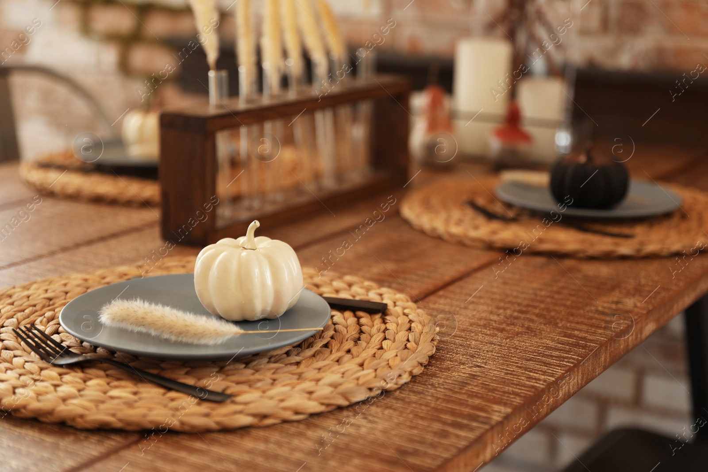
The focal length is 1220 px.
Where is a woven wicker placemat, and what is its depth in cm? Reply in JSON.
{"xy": [140, 188], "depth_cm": 143.9}
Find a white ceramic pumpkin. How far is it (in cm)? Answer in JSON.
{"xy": [248, 277], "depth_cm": 95.0}
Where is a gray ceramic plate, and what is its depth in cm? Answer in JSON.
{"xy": [188, 301], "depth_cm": 99.5}
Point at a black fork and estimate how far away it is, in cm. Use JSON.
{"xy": [69, 358], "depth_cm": 90.9}
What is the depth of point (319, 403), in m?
0.876
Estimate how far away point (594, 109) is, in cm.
198.3
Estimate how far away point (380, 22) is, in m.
2.232
